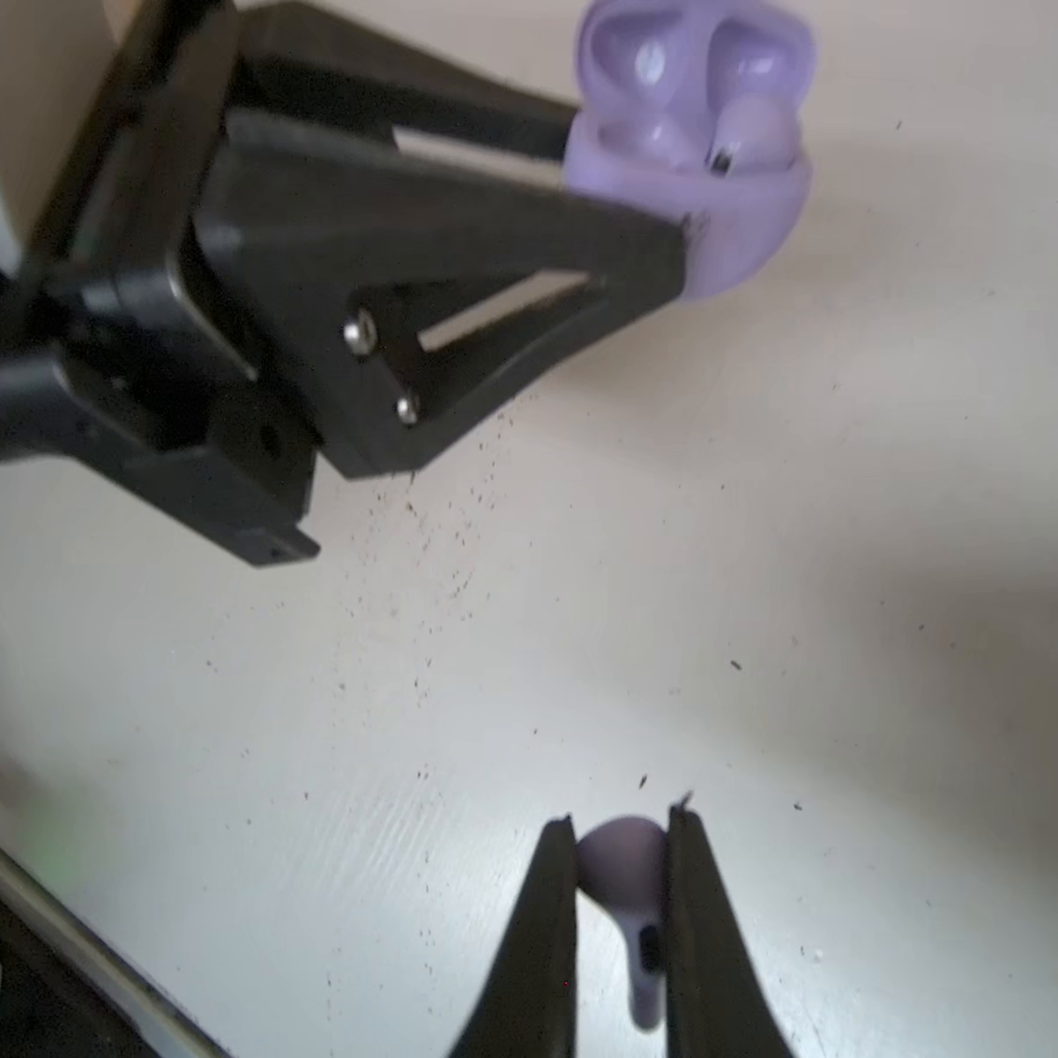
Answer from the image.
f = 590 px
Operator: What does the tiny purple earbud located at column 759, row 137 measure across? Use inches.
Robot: 0.6 in
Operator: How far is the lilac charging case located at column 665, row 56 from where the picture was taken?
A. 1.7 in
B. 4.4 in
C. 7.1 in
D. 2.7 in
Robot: B. 4.4 in
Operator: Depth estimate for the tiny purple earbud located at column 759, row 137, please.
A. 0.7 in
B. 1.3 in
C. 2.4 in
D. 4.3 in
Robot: D. 4.3 in
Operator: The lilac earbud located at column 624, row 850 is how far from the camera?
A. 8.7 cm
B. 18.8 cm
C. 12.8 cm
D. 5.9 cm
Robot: A. 8.7 cm
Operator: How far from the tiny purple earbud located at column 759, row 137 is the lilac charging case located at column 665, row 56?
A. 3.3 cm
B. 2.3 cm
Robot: B. 2.3 cm
